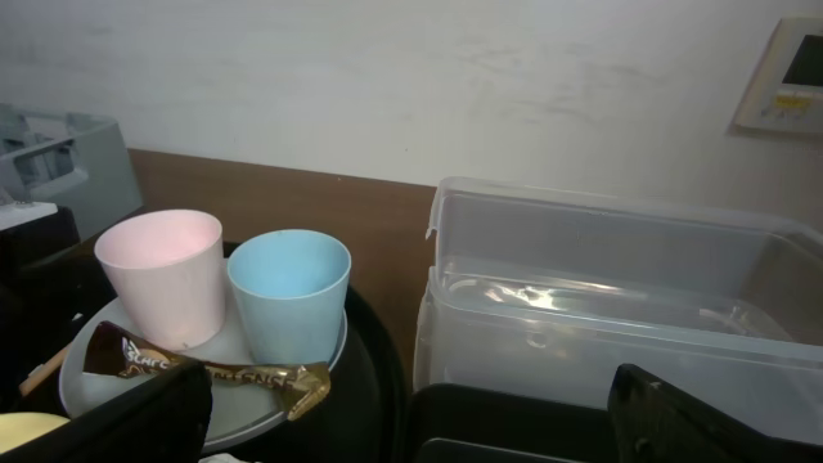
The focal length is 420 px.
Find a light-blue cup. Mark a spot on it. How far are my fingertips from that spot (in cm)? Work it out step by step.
Where the fingertips would meet: pixel (406, 383), depth ≈ 9.5 cm
Light-blue cup: pixel (289, 265), depth ≈ 30.4 cm
Forward = object depth - fingertip depth = 30.4 - 9.5 = 20.9 cm
Right of the fingertips ≈ -8.6 cm
Down from the fingertips ≈ -0.9 cm
Distance = √(forward² + right² + down²) = √(20.9² + (-8.6)² + (-0.9)²) = 22.6 cm
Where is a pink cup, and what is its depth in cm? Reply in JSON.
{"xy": [158, 251], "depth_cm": 31.1}
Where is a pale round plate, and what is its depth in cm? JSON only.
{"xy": [247, 413], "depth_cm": 26.0}
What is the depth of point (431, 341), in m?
0.257
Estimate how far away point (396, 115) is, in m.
0.588
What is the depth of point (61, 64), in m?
0.616
